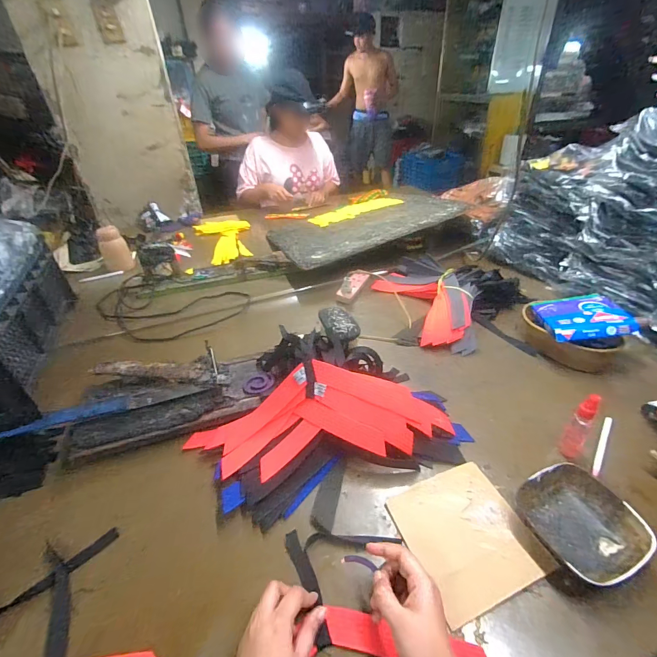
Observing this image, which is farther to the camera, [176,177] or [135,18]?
[176,177]

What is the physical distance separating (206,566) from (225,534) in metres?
0.04

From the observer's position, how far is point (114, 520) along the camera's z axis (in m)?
0.51

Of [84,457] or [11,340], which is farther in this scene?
[11,340]

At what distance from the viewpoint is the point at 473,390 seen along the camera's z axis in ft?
2.14

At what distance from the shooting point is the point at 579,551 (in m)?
0.43

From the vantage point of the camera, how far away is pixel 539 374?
0.69 m

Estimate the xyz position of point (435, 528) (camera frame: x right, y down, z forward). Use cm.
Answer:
(14.4, 26.9, 46.8)

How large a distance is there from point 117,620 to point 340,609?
263mm

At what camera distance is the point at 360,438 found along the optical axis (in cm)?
53.1

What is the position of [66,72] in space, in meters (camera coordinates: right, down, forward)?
(-0.957, -0.941, 1.285)

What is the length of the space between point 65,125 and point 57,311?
94.7 cm

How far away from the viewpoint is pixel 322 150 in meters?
1.85

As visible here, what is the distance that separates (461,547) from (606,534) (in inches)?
7.39

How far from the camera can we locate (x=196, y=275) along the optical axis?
1098 millimetres

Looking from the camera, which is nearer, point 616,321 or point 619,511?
point 619,511

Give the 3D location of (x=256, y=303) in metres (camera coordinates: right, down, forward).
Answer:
(-0.197, -0.071, 0.959)

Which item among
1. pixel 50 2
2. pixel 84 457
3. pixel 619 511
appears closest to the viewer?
pixel 619 511

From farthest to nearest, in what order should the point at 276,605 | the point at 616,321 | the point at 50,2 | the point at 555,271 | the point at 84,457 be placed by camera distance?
the point at 50,2
the point at 555,271
the point at 616,321
the point at 84,457
the point at 276,605

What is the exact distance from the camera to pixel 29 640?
1.357 feet

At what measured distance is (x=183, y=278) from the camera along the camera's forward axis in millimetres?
1076

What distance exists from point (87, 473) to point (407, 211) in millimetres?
1123

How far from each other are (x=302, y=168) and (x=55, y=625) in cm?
181.1
